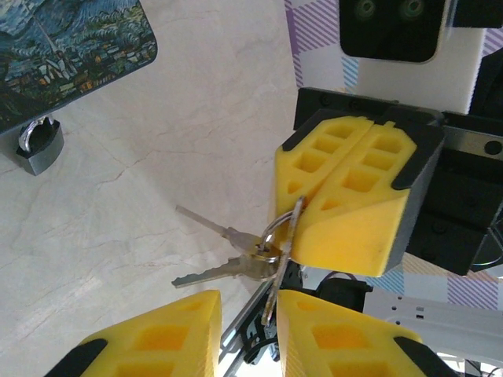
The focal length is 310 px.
<question>How far is the key at [259, 270] beyond where the jaws currently end, along the gripper axis (metres)?</question>
<answer>0.010 meters</answer>
<question>The padlock at [41, 139] — how far ahead of the fingertips along the approach axis (metres)?</question>
<answer>0.116 meters</answer>
<question>how far left or right do the fingers have to go to be in line with the padlock at [41, 139]
(in metres)</question>
<answer>left 0.128 meters</answer>
<question>State the lateral offset of the key at [259, 270] with respect to the gripper tips. (in metres)</question>
<answer>right 0.003 meters</answer>
